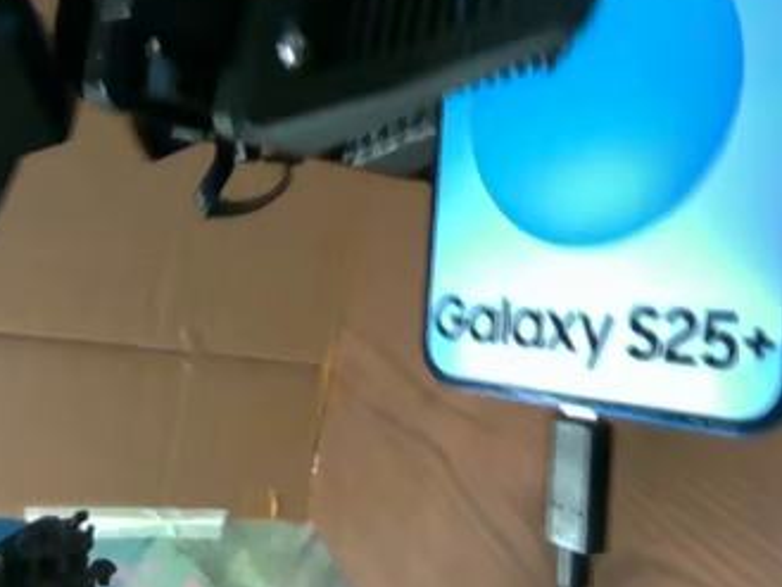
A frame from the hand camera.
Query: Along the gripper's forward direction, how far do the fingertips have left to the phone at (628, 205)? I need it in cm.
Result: 4.6 centimeters.
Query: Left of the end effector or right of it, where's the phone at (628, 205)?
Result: Right.
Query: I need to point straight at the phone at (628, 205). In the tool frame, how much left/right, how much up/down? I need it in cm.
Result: Right 3.1 centimeters, up 3.0 centimeters.
